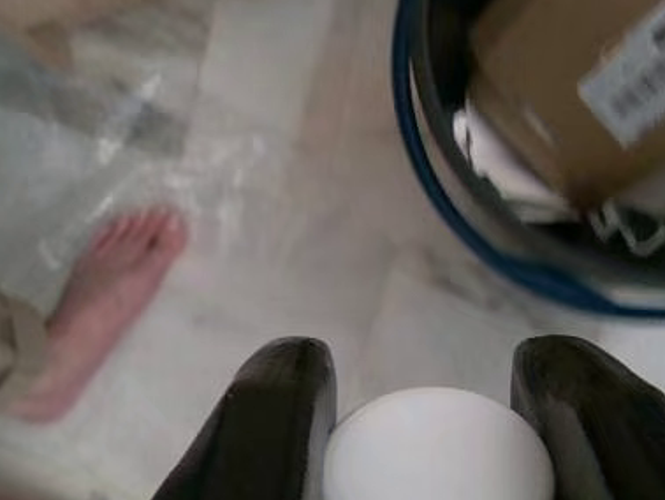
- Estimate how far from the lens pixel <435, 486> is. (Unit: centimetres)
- 8 centimetres
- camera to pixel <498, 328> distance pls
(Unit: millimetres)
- 612 millimetres
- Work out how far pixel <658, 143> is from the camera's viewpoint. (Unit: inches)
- 18 inches
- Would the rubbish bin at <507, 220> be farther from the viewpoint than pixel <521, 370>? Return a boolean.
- true
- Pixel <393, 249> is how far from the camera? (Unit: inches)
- 25 inches
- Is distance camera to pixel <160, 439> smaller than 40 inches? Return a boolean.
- true
